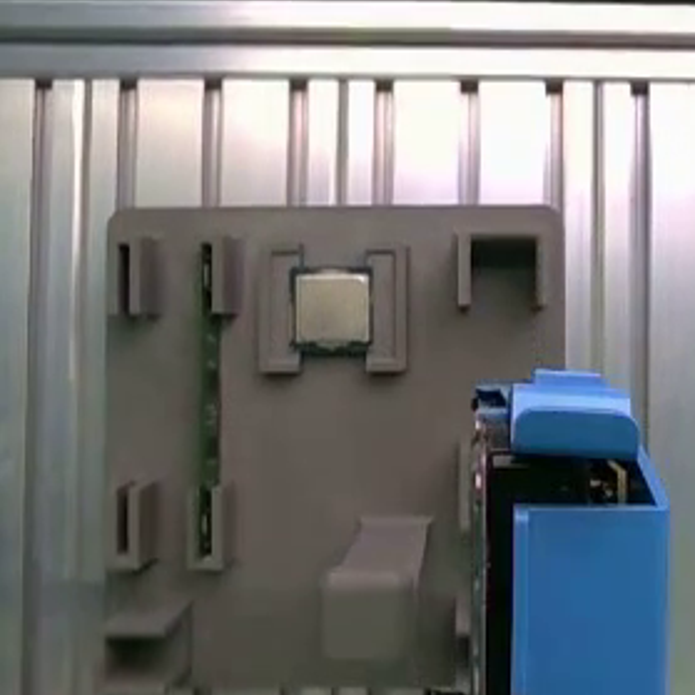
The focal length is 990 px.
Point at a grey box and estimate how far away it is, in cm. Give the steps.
Position in the image: (305, 349)
Endpoints: (333, 210), (333, 686)
Span in the image = 686 − 210 = 476 px
Actual span ≈ 21.4 cm
Depth = focal length × actual span ÷ span in the image = 990 × 21.4 ÷ 476 = 44.5 cm
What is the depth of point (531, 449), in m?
0.132
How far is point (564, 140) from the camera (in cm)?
45.7
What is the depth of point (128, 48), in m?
0.454
